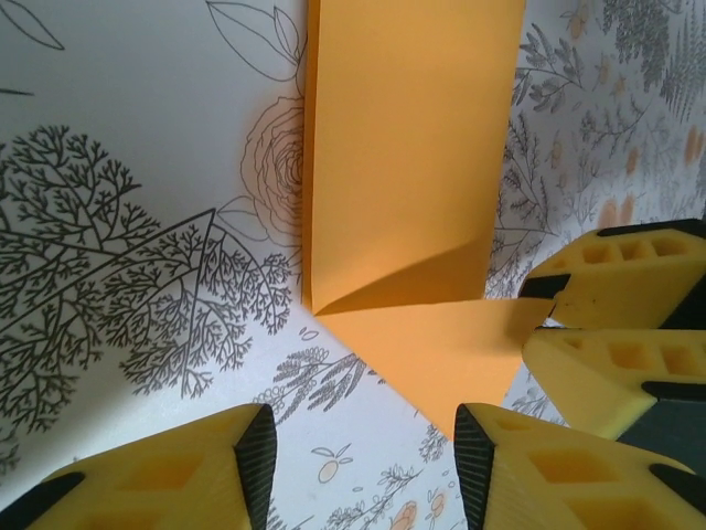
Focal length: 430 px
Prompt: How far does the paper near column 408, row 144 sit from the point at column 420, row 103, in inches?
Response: 0.5

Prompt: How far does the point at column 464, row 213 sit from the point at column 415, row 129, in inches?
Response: 1.7

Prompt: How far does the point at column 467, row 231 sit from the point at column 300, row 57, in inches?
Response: 3.6

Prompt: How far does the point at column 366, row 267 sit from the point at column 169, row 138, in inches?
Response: 2.7

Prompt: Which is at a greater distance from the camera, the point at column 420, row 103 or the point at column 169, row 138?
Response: point at column 420, row 103

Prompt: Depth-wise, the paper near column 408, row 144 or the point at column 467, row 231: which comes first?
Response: paper near column 408, row 144

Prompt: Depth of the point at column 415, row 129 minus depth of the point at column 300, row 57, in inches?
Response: 1.1

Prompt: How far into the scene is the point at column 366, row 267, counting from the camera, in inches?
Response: 5.5

